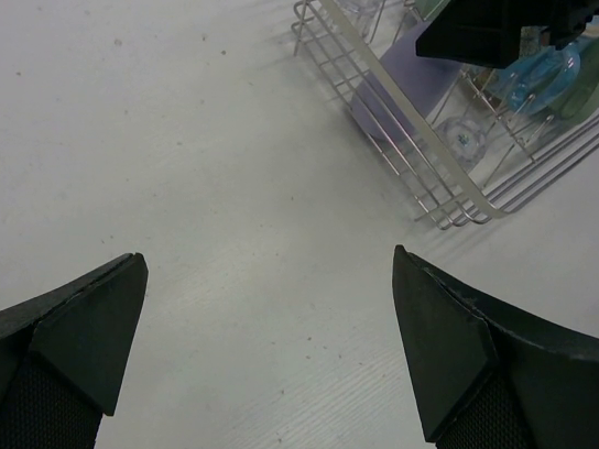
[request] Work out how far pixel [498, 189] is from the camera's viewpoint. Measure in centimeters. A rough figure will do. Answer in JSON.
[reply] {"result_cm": 51}
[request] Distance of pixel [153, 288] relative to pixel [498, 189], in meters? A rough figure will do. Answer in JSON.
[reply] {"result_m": 0.40}
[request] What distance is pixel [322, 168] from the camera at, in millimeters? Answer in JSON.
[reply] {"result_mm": 447}
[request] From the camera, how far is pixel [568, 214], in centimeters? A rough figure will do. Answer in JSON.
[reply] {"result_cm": 53}
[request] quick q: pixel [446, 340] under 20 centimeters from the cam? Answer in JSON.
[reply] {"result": true}
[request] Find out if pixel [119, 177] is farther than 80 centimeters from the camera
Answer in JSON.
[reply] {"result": false}
